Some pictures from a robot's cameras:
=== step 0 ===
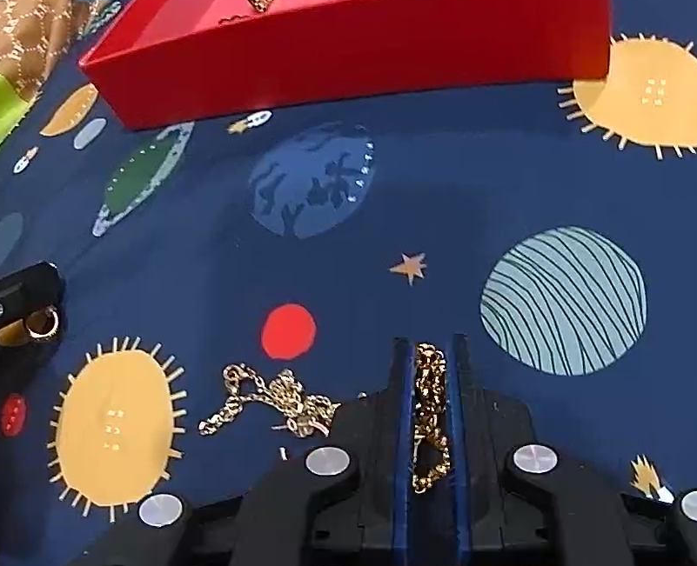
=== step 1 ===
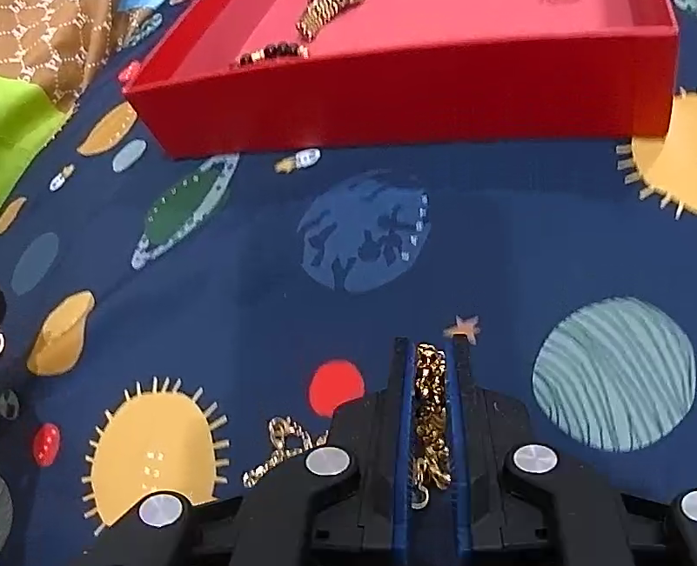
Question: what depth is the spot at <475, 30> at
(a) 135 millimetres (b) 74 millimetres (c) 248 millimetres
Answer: c

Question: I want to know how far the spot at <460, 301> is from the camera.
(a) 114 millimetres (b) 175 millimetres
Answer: b

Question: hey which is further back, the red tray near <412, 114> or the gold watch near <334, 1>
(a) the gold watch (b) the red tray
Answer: a

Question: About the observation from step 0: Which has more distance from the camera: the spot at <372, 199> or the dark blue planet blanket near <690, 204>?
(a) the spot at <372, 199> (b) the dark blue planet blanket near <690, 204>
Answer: a

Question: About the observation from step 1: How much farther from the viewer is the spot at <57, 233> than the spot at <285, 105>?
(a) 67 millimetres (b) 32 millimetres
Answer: a

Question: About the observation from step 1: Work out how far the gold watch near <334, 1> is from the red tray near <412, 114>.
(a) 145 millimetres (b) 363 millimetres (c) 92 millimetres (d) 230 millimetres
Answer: a

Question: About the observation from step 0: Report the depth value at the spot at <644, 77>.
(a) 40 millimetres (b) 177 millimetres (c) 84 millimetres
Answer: b

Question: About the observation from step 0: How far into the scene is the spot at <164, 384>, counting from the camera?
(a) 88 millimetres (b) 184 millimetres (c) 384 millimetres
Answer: b

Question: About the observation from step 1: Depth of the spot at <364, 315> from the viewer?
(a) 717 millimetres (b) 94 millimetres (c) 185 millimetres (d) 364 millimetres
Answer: c

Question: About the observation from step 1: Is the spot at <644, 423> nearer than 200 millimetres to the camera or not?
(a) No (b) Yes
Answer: b

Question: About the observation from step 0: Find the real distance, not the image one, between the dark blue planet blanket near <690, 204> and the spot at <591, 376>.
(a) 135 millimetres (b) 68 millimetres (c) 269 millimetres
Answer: b

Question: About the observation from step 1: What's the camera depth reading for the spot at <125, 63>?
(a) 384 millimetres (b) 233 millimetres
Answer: a

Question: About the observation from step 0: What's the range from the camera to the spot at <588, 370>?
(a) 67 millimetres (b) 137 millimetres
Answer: b

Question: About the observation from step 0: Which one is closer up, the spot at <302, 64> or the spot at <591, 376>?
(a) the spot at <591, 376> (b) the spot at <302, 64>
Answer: a

